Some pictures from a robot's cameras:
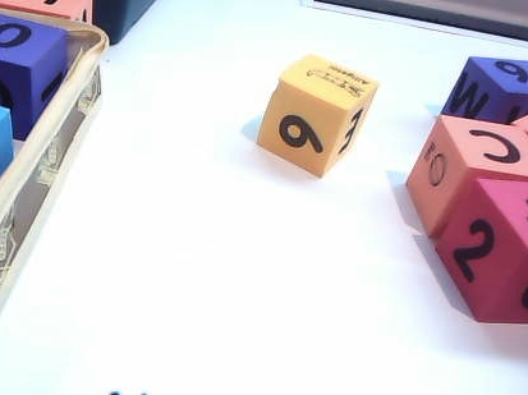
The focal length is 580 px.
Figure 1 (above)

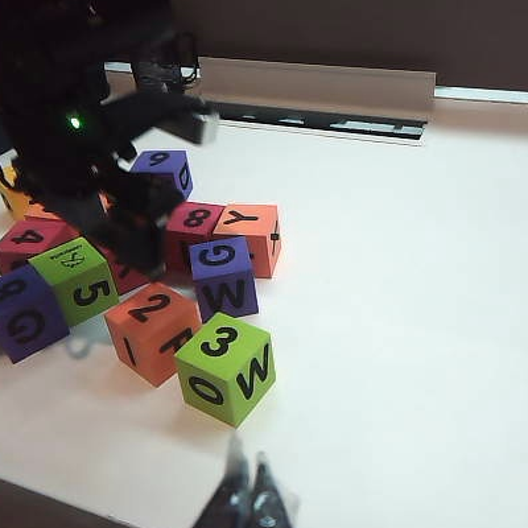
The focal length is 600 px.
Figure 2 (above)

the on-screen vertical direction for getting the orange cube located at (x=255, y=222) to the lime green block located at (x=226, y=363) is down
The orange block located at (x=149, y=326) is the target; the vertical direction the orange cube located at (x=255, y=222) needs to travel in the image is down.
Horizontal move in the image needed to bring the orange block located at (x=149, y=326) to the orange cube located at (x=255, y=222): right.
